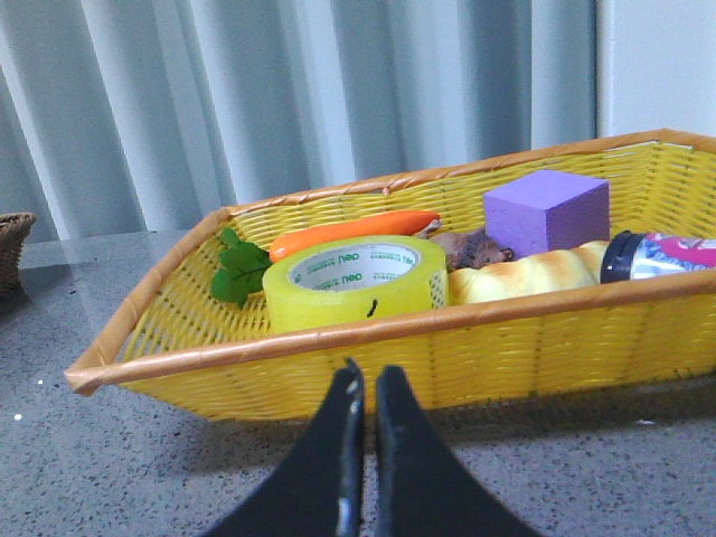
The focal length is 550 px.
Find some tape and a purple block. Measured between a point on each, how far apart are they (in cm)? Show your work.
Tape: pixel (311, 293), depth ≈ 29.5 cm
Purple block: pixel (550, 209), depth ≈ 35.5 cm
Difference in the image plane ≈ 15.8 cm
Depth difference = 35.5 - 29.5 = 6.0 cm
Total distance = √(difference in the image plane² + depth difference²) = √(15.8² + 6.0²) = 16.9 cm
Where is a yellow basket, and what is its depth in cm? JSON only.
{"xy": [197, 352], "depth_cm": 22.6}
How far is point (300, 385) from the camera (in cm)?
24.9
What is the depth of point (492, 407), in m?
0.27
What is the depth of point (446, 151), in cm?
68.2
